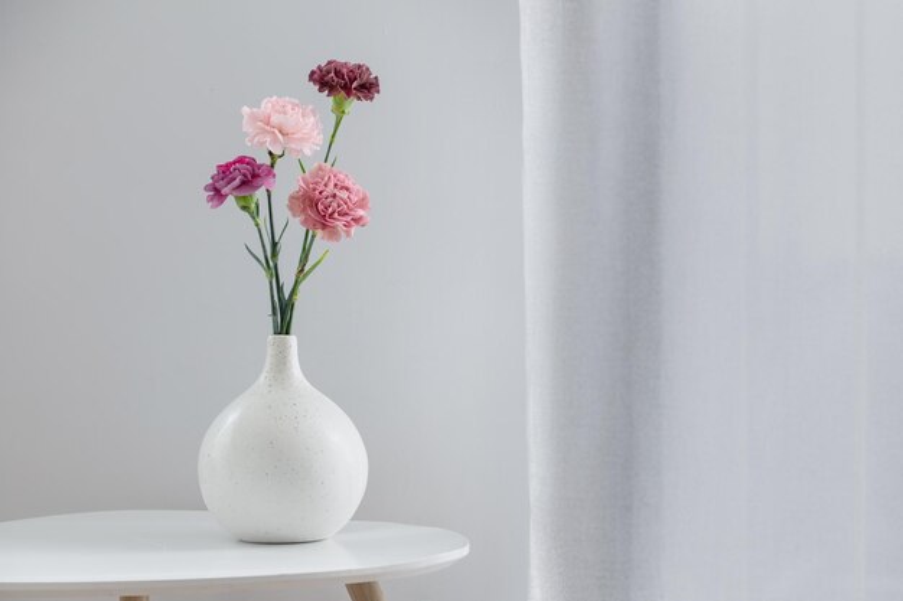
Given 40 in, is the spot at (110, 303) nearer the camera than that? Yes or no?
no
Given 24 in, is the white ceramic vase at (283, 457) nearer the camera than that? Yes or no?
no
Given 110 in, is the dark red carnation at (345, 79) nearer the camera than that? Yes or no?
yes
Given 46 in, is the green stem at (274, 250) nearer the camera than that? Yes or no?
no
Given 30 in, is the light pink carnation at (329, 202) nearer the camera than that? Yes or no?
no
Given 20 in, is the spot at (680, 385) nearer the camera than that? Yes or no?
no
